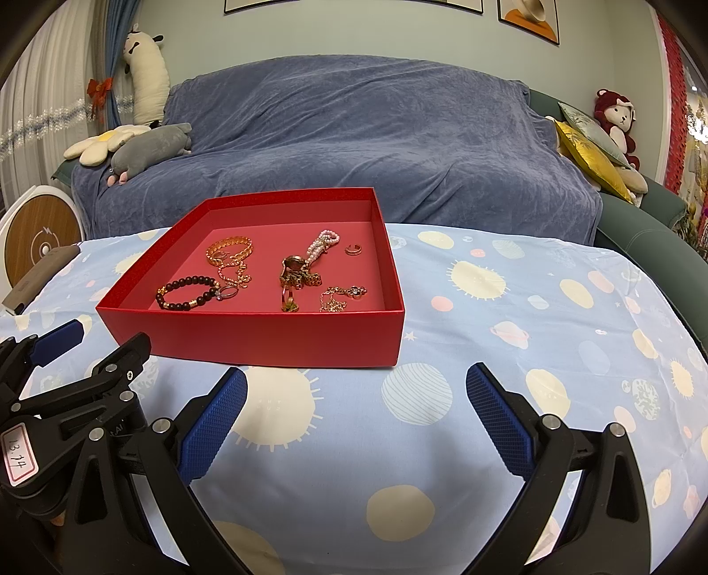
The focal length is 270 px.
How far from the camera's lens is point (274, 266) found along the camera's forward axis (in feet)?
0.916

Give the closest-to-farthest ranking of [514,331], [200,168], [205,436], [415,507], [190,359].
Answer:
[205,436] → [415,507] → [190,359] → [514,331] → [200,168]

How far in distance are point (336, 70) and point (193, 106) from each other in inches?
32.11

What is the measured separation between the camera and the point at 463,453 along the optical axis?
12.8 centimetres

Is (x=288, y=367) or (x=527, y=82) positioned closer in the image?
(x=288, y=367)

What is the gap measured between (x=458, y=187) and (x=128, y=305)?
81.4cm

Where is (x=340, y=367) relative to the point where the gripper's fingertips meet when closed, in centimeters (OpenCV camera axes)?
(-1.0, 1.7, 4.7)

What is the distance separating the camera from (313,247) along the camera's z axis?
28.7 cm

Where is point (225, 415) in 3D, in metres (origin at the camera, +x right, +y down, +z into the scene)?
(-0.046, 0.046, 0.082)

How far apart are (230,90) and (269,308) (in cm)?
146.5

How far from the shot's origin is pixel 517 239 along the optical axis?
349 millimetres

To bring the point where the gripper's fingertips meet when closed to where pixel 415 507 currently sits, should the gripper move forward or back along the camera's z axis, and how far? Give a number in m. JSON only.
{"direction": "back", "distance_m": 0.026}

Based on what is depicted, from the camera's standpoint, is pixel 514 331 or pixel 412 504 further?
pixel 514 331

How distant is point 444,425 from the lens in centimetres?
14.4

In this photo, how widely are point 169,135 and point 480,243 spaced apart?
4.388 feet

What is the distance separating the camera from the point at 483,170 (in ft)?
2.424

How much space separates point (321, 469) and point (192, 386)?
0.349 ft

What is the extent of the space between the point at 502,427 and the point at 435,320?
15.1 centimetres

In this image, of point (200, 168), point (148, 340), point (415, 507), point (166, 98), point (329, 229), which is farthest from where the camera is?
point (166, 98)

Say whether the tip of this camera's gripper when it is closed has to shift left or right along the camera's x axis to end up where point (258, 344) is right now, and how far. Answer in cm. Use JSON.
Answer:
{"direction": "left", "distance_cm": 6.2}

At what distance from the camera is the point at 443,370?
179 millimetres

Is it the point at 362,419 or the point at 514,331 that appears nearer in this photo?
the point at 362,419

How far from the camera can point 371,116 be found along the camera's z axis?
0.979 meters

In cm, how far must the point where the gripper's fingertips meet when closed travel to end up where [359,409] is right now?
4.7

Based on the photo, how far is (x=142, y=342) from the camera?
0.124 meters

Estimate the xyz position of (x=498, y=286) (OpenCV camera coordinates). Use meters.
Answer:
(0.150, -0.001, 0.258)

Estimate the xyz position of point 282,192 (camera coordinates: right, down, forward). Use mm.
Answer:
(-96, -126, 338)
